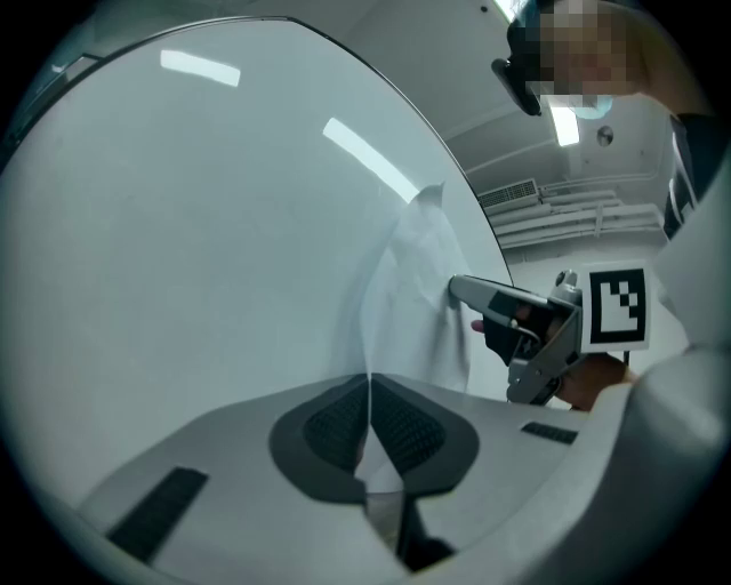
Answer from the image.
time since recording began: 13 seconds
Quick one: depth of the ventilation grille seen at (509, 193)? about 1.281 m
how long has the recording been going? it's been going for 13 seconds.
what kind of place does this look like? it looks like an indoor room with strip lights and pipes along the ceiling.
Can you tell how far point (391, 161) is from the camera? about 0.154 m
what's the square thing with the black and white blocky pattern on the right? a fiducial marker tag
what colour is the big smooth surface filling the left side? white or pale grey
